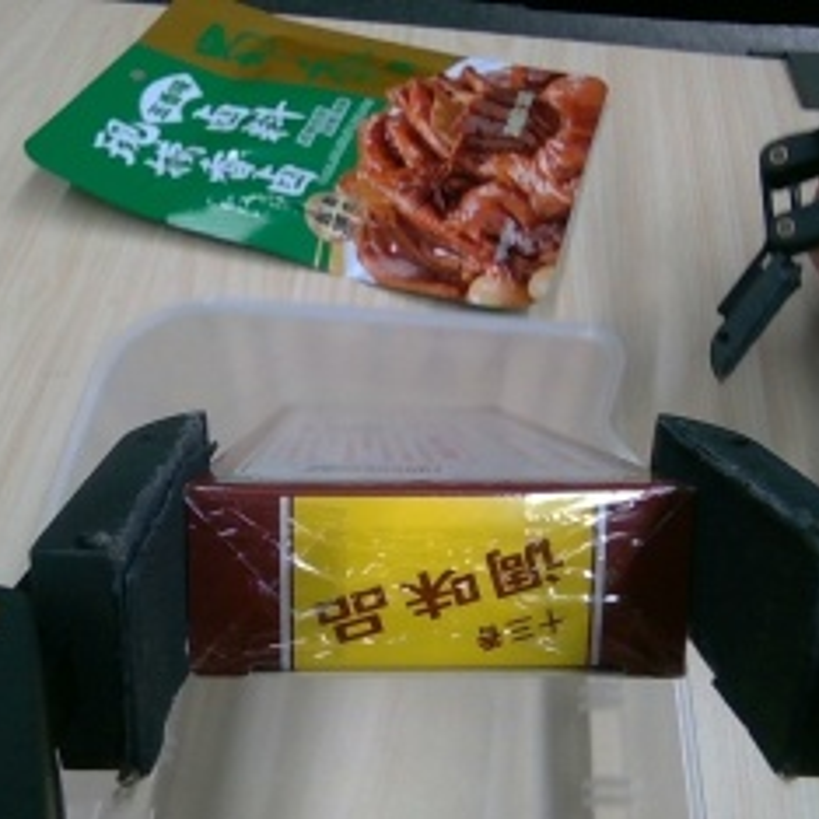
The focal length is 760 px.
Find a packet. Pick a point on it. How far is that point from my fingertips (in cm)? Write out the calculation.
Where the fingertips would meet: pixel (428, 470), depth ≈ 11.4 cm
Packet: pixel (365, 155), depth ≈ 33.5 cm
Forward = object depth - fingertip depth = 33.5 - 11.4 = 22.1 cm
Right of the fingertips ≈ -0.9 cm
Down from the fingertips ≈ -12.4 cm
Distance = √(forward² + right² + down²) = √(22.1² + (-0.9)² + (-12.4)²) = 25.4 cm
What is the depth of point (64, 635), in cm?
6.4
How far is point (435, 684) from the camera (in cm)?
22.6
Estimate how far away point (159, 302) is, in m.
0.307
